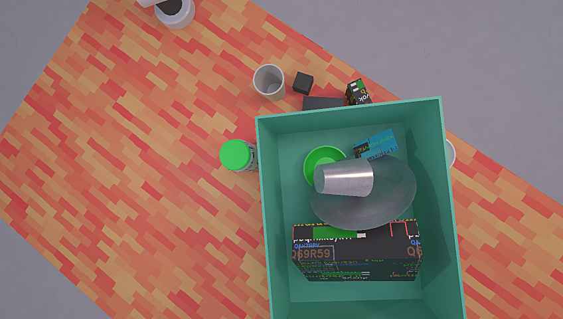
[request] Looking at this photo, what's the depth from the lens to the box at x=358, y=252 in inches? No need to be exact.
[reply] Around 20 inches.
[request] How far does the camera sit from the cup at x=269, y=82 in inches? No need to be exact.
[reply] Around 29 inches.
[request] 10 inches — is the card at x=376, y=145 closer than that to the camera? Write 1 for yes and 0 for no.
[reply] 0
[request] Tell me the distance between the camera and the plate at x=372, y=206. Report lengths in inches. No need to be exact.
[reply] Around 22 inches.
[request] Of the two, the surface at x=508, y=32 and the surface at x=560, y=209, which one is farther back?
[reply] The surface at x=508, y=32.
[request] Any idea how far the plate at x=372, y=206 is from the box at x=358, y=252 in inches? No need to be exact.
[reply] Around 4 inches.
